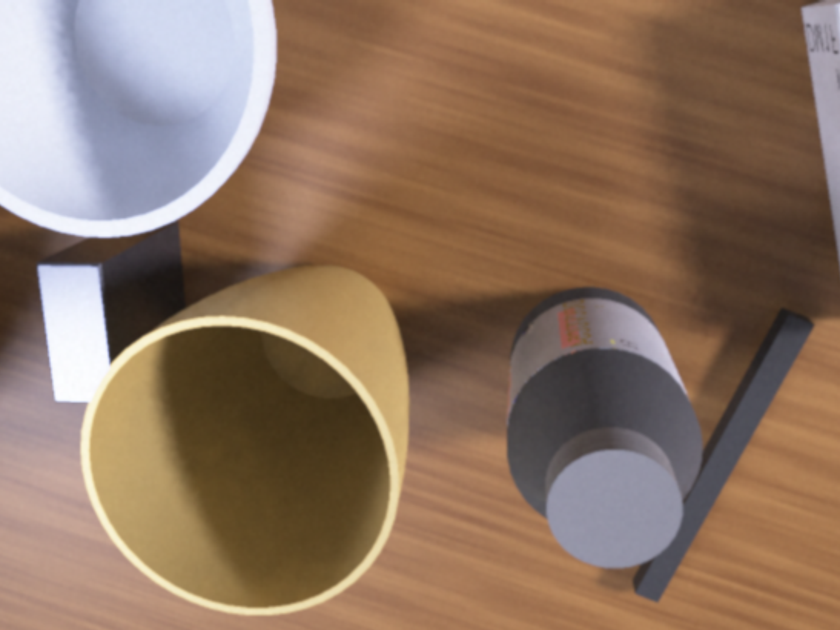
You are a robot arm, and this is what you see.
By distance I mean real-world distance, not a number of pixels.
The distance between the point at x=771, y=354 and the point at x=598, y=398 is 9.6 centimeters.
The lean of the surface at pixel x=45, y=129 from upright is 25°.
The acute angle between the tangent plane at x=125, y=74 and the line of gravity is 90°.
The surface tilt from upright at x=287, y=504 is 7°.
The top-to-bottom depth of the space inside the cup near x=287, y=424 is 10.8 centimeters.
